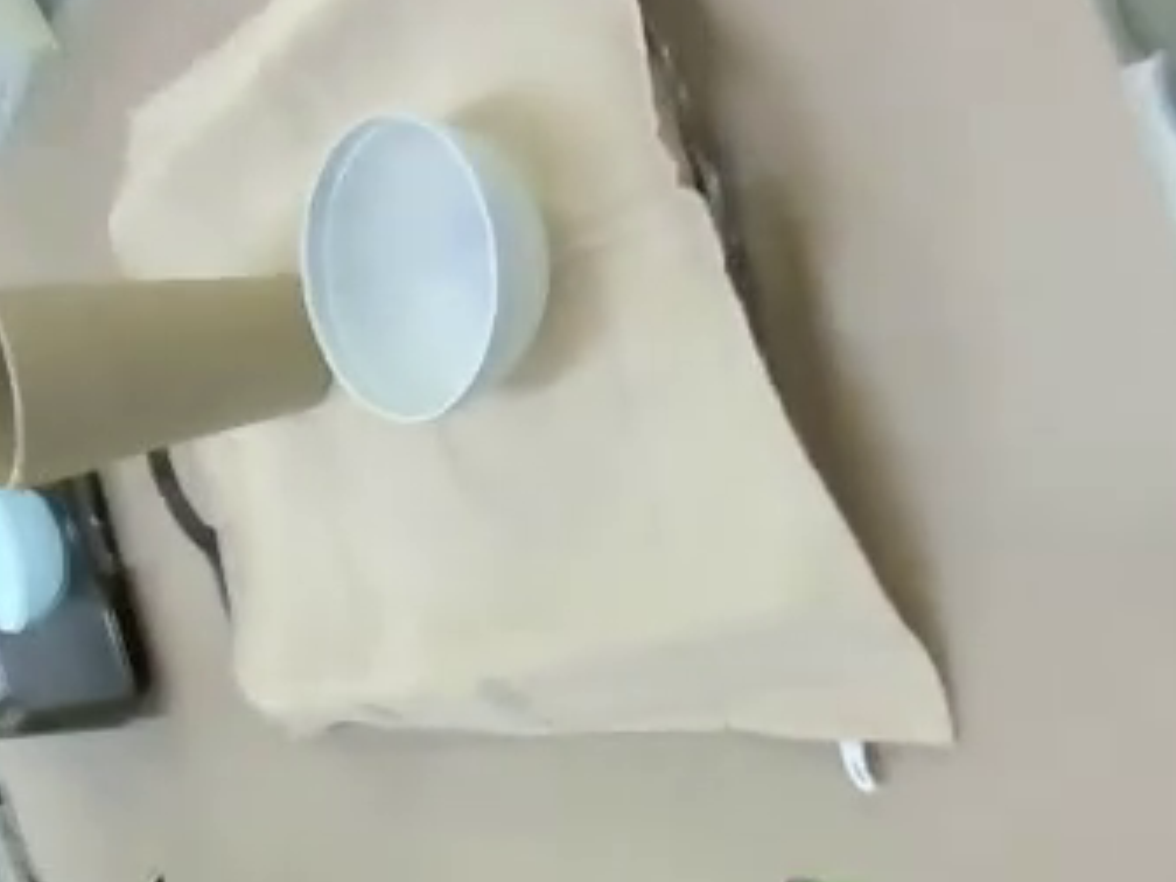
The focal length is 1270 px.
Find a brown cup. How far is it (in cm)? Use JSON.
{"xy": [75, 376], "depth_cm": 48.9}
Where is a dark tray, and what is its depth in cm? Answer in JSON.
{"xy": [75, 673], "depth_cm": 95.8}
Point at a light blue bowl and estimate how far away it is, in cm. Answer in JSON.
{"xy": [12, 537], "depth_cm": 85.6}
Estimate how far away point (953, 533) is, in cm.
37.0
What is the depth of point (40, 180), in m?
0.817
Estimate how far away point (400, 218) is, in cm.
48.6
